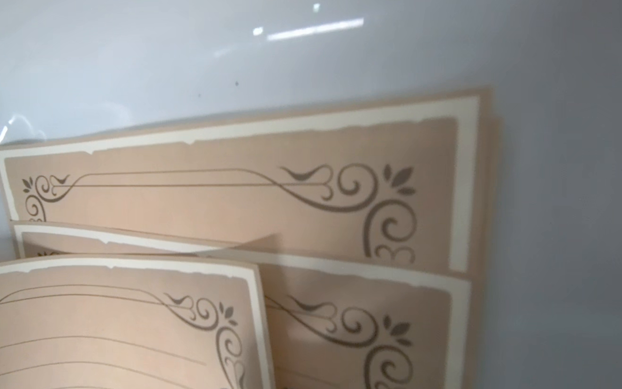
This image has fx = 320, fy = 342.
### How far away does the top sheet at pixel 85,378 sit from the point where this was shot? No need to be exact.
12 cm

### Work out whether the spot at 495,371 or the spot at 126,291 is the more distant one.
the spot at 126,291

### The spot at 500,293: less than 6 cm from camera?
no

### If you stretched a string from the top sheet at pixel 85,378 straight to the spot at 500,293, how long would it be? No need to be exact.
15 cm

### Please report the distance between the lens and the spot at 134,56. No need to be exact.
9 cm

### Tell me the distance from the camera to the spot at 141,12. No need to be exact.
8 cm

